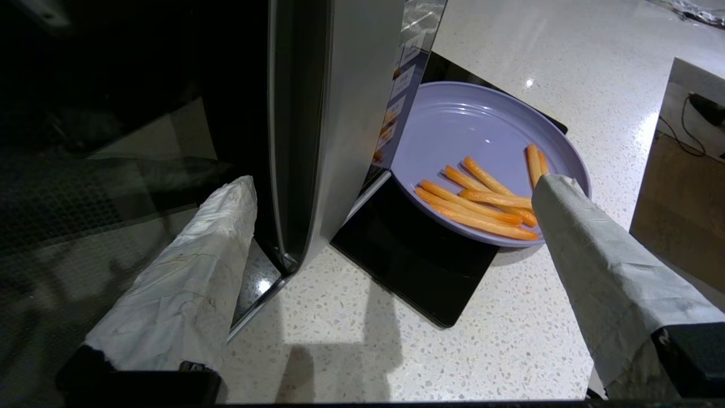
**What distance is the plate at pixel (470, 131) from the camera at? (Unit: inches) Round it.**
15

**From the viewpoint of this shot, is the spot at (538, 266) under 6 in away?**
No

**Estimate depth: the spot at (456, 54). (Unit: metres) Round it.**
0.50

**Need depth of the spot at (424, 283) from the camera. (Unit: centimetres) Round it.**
27

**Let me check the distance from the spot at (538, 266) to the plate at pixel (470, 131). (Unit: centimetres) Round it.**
15

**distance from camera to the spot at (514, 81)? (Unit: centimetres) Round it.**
48

